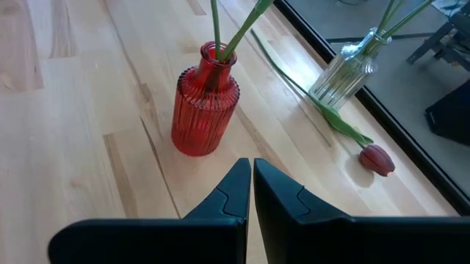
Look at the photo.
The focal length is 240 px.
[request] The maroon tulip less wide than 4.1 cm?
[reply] Yes
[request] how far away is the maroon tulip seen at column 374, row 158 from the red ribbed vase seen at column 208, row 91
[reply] 25.0 cm
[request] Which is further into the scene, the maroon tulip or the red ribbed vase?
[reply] The maroon tulip
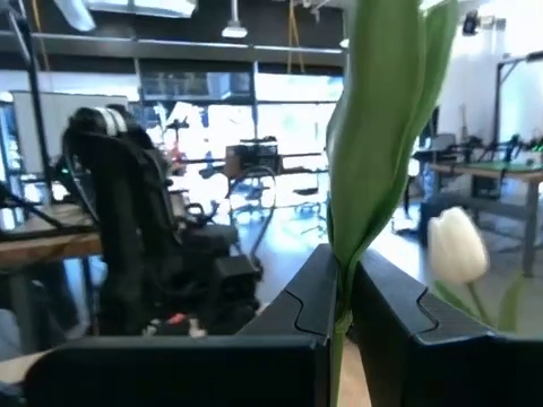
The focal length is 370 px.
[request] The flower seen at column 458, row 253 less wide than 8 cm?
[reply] Yes
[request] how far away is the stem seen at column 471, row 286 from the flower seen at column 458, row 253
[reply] 2.7 cm
